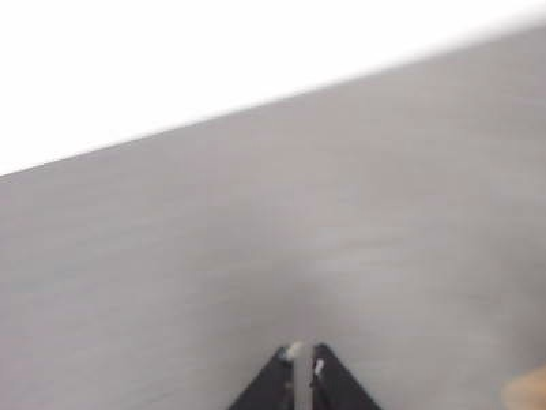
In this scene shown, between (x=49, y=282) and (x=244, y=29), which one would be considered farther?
(x=244, y=29)

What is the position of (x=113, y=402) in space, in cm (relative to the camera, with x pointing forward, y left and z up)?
(43.8, 11.1, -13.9)

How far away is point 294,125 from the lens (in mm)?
616

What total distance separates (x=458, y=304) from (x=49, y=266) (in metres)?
0.337

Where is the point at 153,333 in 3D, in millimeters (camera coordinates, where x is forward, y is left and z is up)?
(474, 91, -97)

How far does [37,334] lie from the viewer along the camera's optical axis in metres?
0.487

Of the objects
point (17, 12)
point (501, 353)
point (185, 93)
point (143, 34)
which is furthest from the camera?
point (185, 93)

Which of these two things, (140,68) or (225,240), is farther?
(140,68)

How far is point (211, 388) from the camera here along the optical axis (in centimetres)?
43.4

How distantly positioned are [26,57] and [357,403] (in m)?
0.517

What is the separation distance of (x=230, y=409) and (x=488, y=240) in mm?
434

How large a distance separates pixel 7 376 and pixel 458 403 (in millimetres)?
323

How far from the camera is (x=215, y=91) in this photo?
2.049ft

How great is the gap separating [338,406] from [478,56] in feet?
2.054

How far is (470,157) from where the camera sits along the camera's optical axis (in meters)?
0.555

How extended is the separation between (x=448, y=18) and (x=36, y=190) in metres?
0.453

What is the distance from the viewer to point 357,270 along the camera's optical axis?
48.7cm

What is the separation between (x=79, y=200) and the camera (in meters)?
0.583

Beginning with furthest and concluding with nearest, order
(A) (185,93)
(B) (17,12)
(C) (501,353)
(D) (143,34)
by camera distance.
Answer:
(A) (185,93) → (D) (143,34) → (B) (17,12) → (C) (501,353)

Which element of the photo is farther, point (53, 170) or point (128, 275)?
point (53, 170)

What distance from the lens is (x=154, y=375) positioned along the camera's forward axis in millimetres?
448

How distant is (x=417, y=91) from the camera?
2.059ft

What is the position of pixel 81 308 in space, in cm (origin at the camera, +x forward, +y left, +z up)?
(49.8, 15.2, -8.2)
